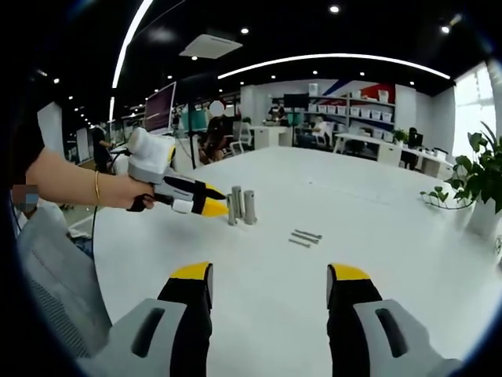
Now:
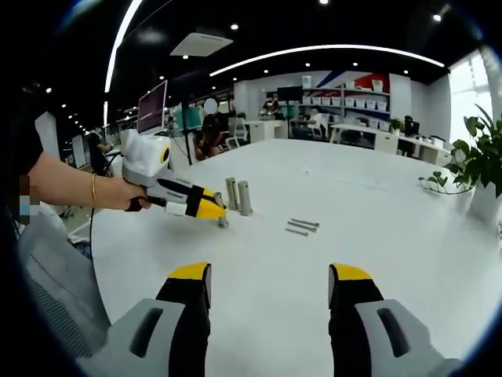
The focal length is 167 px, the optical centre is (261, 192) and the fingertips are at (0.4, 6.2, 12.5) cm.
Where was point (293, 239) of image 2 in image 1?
[296, 250]
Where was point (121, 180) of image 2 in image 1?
[127, 177]
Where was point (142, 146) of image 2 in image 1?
[152, 144]
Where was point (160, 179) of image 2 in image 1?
[167, 177]
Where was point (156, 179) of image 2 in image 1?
[163, 177]
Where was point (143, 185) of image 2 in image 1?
[152, 182]
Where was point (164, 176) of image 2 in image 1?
[170, 174]
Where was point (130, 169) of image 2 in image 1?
[137, 166]
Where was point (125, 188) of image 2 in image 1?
[131, 185]
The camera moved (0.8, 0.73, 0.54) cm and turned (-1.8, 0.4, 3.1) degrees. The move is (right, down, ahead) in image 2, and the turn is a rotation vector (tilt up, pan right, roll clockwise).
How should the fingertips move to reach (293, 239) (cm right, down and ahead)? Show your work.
Same point in image 1: (296, 250)
Lens distortion: small
Without the rotation = (296, 250) rotated by (1.8, -0.4, -3.1) degrees = (297, 242)
Shift in x = 297 - 293 = 4 px, too small to triangulate
Depth by eye ≈ 24.9 cm
Right of the camera ≈ 5.1 cm
Down from the camera ≈ 7.5 cm
From the fingertips = (right, down, depth) - fingertips = (5.1, 7.5, 24.9) - (0.4, 6.2, 12.5) = (4.7, 1.3, 12.4) cm
Between the fingers? no
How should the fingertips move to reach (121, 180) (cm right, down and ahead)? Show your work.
Same point in image 1: (127, 177)
Lens distortion: too large to triangulate
Depth by eye ≈ 18.6 cm
Right of the camera ≈ -21.1 cm
Down from the camera ≈ -1.8 cm
From the fingertips = (right, down, depth) - fingertips = (-21.1, -1.8, 18.6) - (0.4, 6.2, 12.5) = (-21.5, -8.0, 6.1) cm
Between the fingers? no
